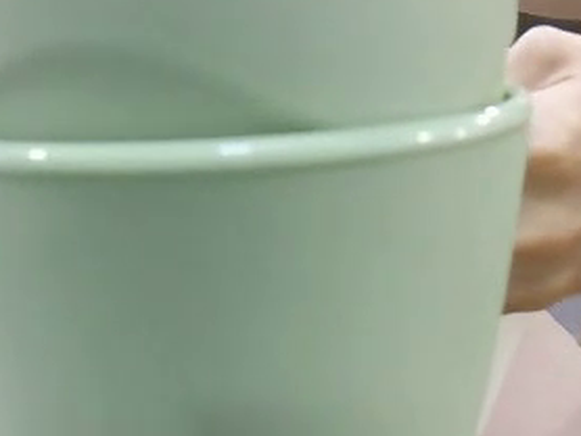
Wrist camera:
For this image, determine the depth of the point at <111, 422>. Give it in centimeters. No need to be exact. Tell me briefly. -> 7 cm, roughly.
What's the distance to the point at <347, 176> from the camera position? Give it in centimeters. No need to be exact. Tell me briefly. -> The point at <347, 176> sits about 6 cm away.
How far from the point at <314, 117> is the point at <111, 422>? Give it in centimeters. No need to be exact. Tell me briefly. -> Straight line: 3 cm.
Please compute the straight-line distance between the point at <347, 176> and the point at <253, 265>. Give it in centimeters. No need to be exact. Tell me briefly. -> Estimated: 1 cm.
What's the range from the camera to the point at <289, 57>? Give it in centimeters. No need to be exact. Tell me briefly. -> That's 6 cm.
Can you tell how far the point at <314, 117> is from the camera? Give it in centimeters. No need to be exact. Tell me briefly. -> I'd say 6 cm.
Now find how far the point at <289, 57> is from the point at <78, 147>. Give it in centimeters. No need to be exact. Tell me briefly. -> My estimate is 2 cm.
